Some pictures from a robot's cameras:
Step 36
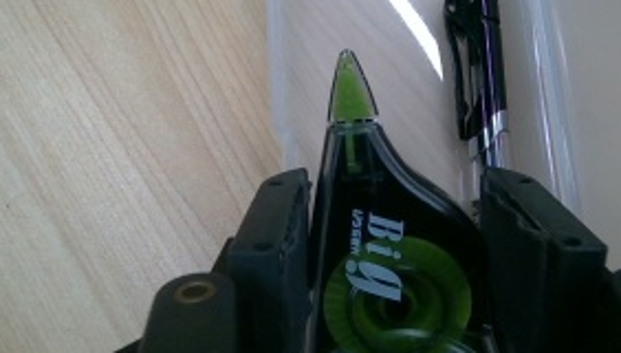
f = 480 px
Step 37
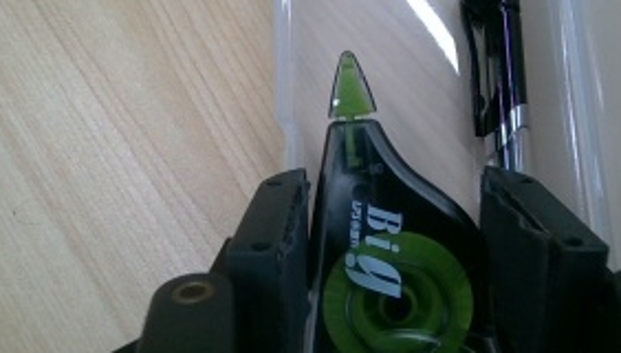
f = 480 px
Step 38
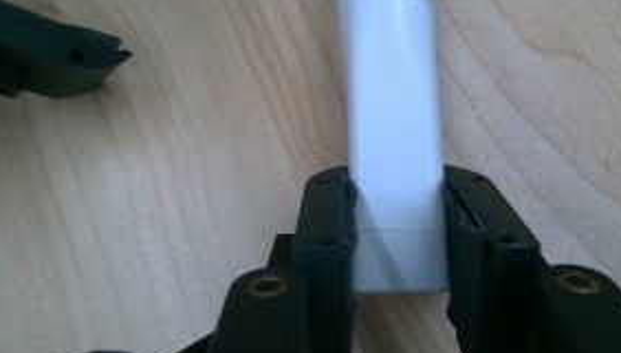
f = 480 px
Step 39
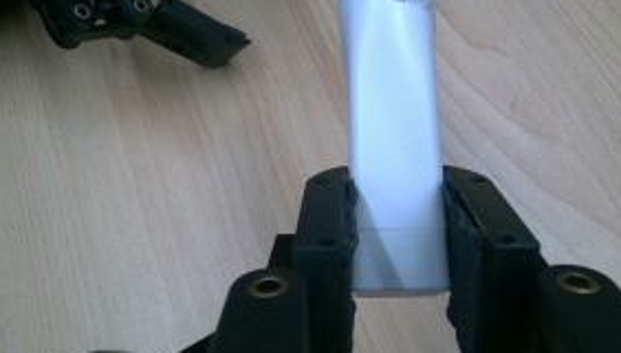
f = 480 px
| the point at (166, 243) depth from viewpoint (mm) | 196 |
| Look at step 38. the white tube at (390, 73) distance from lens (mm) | 84 |
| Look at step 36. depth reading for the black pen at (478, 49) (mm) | 136 |
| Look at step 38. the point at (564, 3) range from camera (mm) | 127 |
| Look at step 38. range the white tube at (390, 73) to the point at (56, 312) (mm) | 93 |
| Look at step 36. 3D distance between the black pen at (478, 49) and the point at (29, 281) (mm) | 141 |
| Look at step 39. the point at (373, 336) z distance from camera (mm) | 175 |
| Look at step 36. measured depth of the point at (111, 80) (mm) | 145 |
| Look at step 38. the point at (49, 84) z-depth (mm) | 115 |
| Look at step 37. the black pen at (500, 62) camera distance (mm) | 125 |
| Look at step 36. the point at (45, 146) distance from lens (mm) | 143 |
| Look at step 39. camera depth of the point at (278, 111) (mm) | 215 |
